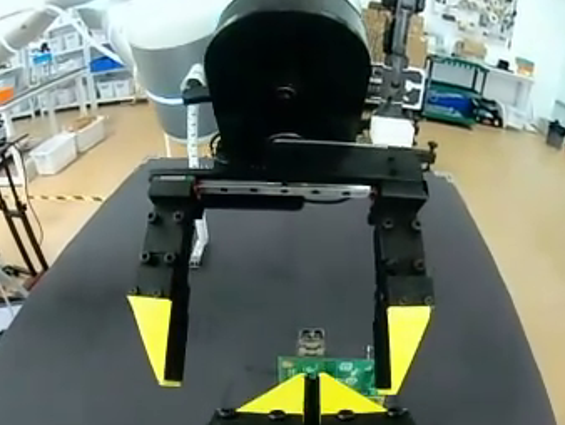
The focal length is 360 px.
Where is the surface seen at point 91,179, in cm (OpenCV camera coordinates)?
(-149.4, -28.5, 246.5)

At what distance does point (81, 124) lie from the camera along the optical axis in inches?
120.51

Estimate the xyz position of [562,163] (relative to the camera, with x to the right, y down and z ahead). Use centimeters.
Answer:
(284.4, -60.6, 279.2)

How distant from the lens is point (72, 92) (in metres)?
4.220

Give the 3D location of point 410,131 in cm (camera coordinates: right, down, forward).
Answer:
(91.7, -61.2, 242.9)

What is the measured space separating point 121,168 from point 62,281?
2.398 meters

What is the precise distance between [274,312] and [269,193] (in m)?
0.257

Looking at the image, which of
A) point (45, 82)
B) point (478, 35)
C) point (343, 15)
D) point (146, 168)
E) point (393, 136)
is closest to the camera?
point (343, 15)

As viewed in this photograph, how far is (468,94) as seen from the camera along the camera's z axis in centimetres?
342.8

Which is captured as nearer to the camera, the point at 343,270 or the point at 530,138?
the point at 343,270

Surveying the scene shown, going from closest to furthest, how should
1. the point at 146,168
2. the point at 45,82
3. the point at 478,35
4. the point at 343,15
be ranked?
the point at 343,15, the point at 146,168, the point at 45,82, the point at 478,35

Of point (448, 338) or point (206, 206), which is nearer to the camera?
point (206, 206)

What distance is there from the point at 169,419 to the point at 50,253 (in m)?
1.905

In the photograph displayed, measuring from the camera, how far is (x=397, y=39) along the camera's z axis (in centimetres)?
210.3

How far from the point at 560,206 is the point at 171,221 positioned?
2844 millimetres

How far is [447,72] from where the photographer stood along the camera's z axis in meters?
3.556

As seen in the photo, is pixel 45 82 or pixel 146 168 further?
pixel 45 82

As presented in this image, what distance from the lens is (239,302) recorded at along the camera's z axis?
0.412 meters

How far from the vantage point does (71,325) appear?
0.376m

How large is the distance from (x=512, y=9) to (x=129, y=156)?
4.451m

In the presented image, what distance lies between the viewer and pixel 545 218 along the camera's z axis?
75.49 inches

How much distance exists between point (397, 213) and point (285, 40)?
0.090 metres

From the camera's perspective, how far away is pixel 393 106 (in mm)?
2441
